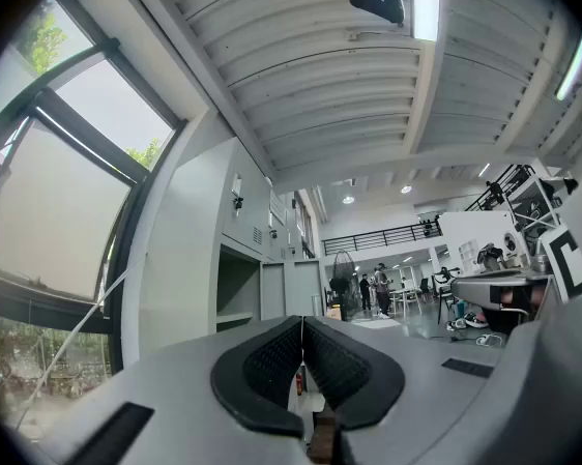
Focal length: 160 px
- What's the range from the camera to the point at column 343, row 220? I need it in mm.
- 6711 mm.
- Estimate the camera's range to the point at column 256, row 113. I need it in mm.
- 1381 mm.
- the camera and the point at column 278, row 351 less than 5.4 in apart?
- Yes.
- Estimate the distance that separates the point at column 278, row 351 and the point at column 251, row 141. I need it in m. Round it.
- 1.81 m.
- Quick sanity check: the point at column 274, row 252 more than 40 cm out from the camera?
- Yes.
